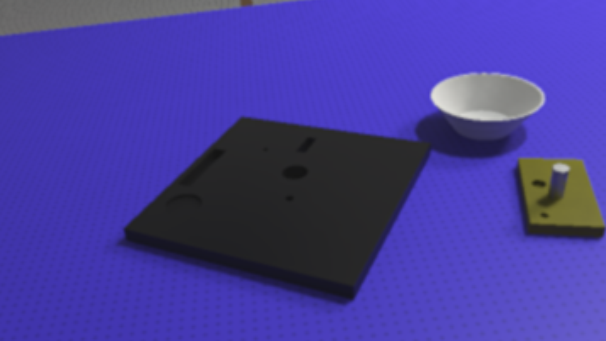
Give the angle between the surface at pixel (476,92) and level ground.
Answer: 54 deg
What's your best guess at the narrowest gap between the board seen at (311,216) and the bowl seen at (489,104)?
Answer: 3.2 cm
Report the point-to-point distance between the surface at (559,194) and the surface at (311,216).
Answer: 19.6 cm
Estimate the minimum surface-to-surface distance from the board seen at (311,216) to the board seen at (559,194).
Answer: 7.6 cm
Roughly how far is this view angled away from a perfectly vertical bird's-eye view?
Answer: 58 deg
